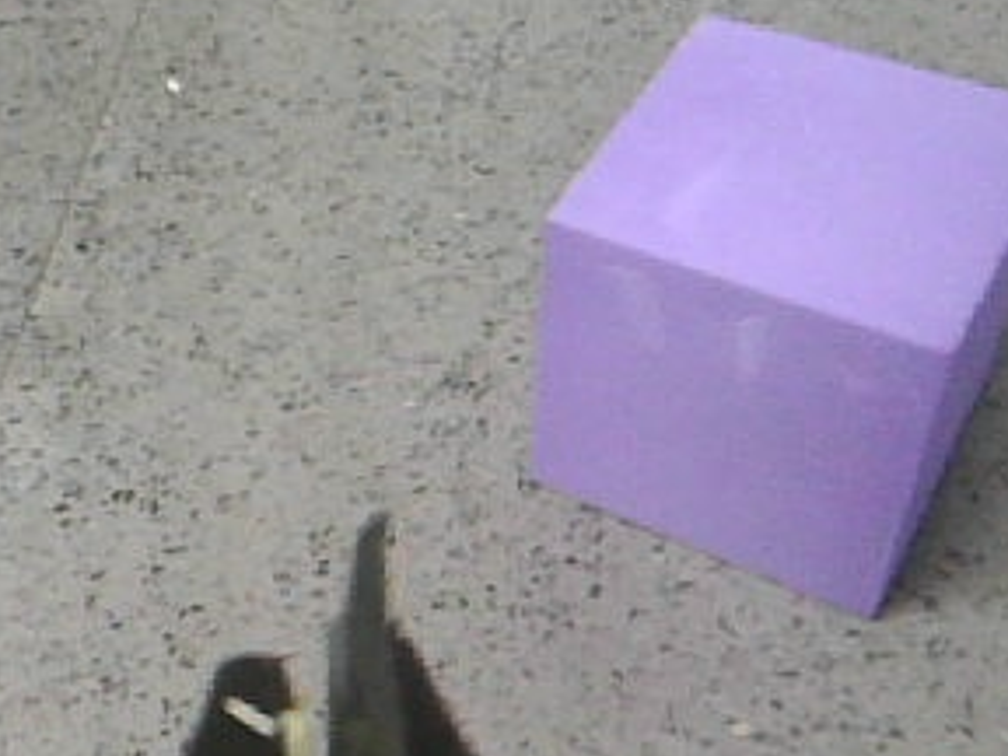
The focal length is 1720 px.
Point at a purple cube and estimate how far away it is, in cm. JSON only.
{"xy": [785, 246], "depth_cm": 24.4}
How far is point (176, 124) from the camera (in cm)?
37.1
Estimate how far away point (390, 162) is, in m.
0.357
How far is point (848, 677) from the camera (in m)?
0.262
